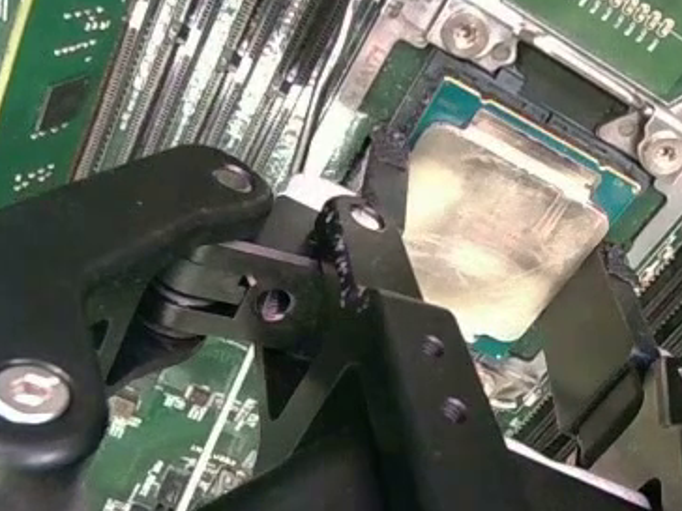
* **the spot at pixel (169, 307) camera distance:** 0.101 meters.
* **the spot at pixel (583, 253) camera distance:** 0.145 meters.
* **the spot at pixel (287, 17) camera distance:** 0.140 meters.
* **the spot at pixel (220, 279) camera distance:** 0.103 meters.
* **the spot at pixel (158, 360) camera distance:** 0.099 meters.
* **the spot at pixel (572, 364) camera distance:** 0.136 meters.
